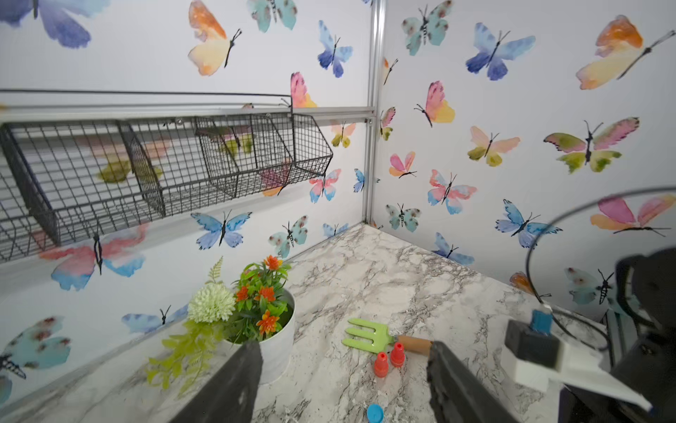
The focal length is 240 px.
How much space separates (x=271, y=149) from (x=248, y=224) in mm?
191

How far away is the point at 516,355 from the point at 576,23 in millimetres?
640

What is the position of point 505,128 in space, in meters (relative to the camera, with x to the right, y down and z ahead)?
(0.423, -0.211, 0.611)

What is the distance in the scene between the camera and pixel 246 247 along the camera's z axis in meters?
0.629

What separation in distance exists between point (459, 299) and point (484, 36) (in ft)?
1.999

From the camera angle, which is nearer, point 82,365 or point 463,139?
point 82,365

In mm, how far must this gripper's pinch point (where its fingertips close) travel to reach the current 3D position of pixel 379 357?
377

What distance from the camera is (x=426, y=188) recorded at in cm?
80.4

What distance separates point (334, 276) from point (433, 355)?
0.588 meters

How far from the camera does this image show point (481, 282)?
650 mm

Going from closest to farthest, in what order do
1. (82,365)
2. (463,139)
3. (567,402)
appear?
1. (567,402)
2. (82,365)
3. (463,139)

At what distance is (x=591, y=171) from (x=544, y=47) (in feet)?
0.906

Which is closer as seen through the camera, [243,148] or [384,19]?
[243,148]

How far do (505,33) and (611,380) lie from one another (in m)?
0.657

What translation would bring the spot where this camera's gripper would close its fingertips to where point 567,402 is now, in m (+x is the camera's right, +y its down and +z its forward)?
(0.212, 0.113, 0.126)

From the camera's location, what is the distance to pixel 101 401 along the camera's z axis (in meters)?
0.379

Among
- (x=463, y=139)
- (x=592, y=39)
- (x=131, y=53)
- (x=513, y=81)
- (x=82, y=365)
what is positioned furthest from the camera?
(x=463, y=139)

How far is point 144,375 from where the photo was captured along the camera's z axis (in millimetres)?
414

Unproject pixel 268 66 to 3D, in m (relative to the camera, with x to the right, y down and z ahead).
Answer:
(-0.163, -0.313, 0.530)

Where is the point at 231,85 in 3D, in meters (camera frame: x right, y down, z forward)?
(-0.226, -0.250, 0.486)

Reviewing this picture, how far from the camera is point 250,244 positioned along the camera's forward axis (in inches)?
25.01

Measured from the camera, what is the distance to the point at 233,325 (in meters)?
0.362

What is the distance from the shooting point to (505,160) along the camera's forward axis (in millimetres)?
631

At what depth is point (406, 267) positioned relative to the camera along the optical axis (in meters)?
0.705

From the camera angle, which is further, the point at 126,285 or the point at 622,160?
the point at 622,160

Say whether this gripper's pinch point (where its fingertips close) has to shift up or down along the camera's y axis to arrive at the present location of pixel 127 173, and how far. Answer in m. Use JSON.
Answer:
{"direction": "up", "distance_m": 0.117}

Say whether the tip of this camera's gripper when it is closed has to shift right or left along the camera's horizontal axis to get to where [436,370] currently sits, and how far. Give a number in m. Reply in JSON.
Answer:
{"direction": "right", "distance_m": 0.031}
